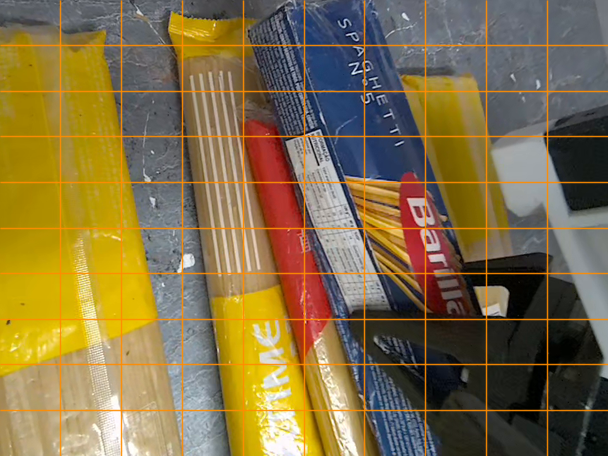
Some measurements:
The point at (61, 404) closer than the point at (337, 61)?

yes

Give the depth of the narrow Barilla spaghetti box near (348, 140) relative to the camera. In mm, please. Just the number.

242

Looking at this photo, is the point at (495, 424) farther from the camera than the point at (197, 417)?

no

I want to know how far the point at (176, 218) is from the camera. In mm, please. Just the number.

269

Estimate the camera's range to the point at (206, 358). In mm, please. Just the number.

278

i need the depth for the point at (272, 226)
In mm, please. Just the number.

272

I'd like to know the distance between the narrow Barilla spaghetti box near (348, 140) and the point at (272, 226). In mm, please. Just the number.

64

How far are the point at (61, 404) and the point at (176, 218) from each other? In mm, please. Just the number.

108

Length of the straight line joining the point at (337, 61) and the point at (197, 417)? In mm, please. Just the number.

196

